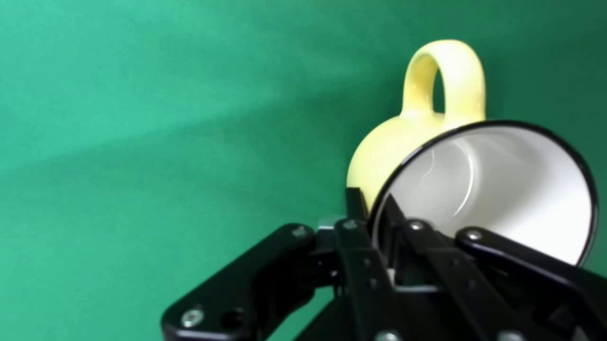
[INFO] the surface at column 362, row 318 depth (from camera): 7 cm
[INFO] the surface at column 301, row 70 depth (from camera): 21 cm
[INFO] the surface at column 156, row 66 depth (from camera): 21 cm
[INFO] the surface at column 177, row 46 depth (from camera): 21 cm
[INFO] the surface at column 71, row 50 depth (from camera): 20 cm
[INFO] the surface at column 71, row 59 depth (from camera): 21 cm
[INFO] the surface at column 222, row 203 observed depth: 23 cm
